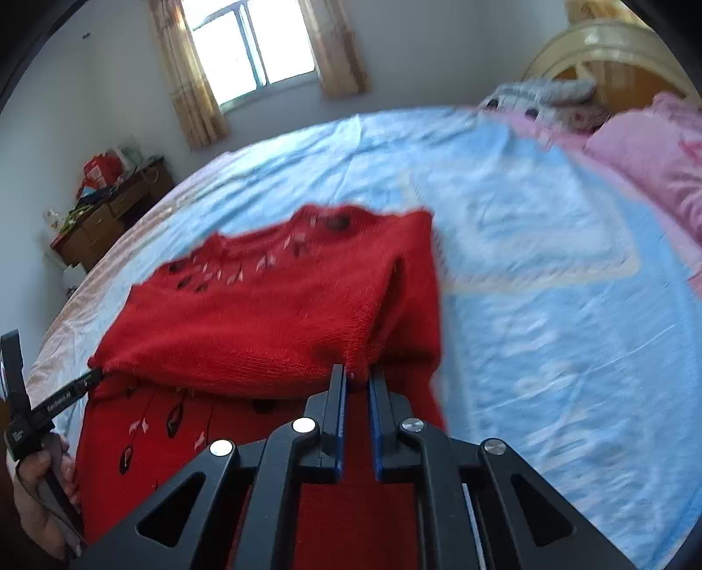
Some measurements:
the sweater at (263, 316) depth value - 19.2 cm.
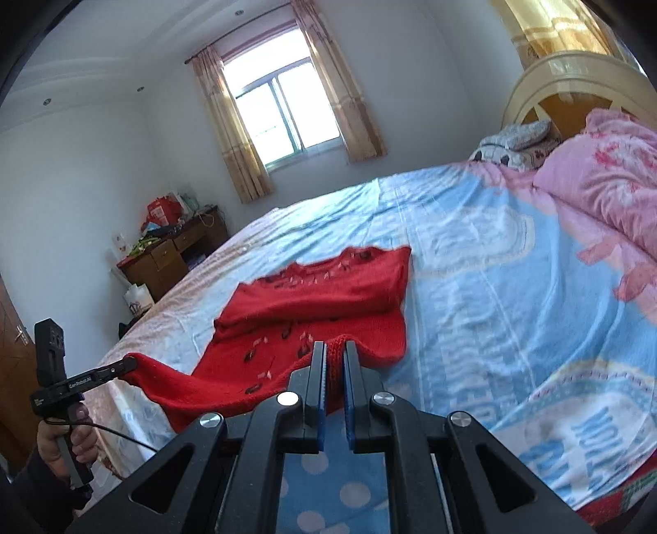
the point at (155, 186) depth value - 214.1 cm.
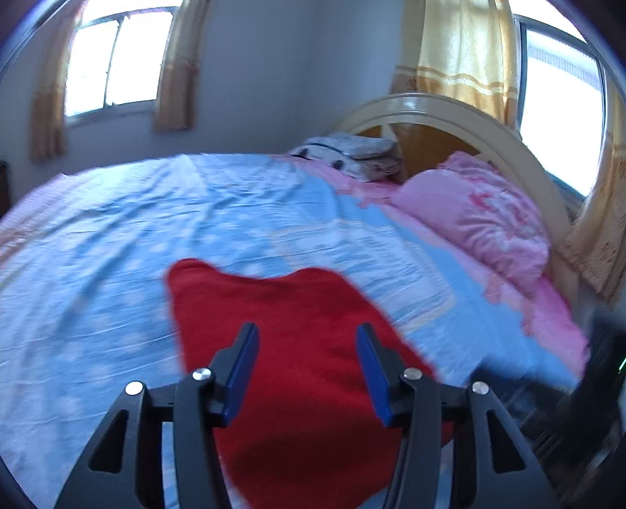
the red cloth at (297, 352) depth value - 18.6 cm.
